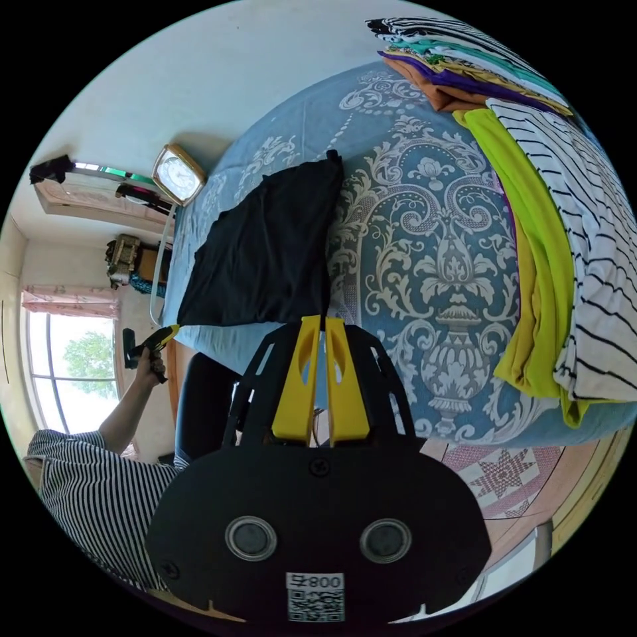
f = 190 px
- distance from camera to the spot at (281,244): 33.7 cm
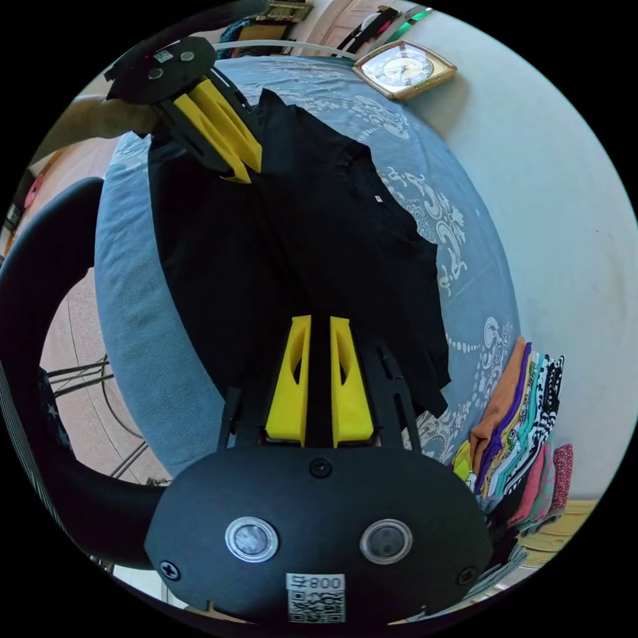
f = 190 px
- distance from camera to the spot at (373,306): 24.6 cm
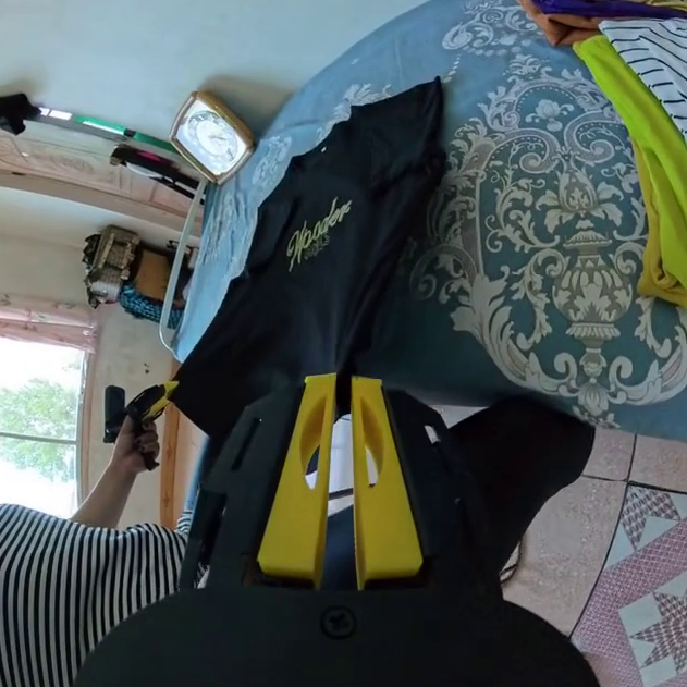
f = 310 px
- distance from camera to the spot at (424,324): 38.6 cm
